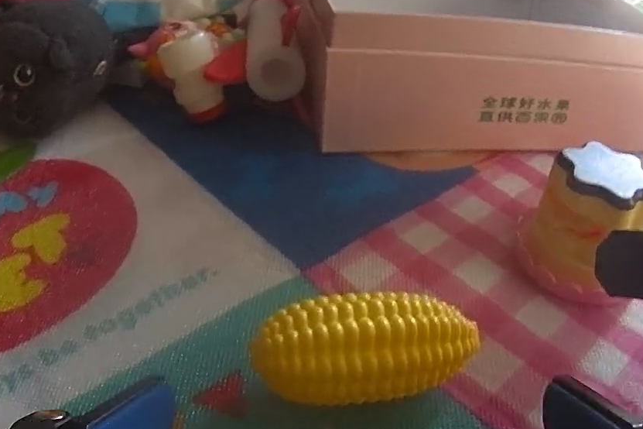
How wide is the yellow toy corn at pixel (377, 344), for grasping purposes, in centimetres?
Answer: 3 cm
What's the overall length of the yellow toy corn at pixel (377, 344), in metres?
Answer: 0.06 m
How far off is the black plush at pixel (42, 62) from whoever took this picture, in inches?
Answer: 9 in
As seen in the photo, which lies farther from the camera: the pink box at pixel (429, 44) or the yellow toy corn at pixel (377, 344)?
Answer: the pink box
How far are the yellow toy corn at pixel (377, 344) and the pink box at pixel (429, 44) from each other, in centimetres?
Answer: 15 cm
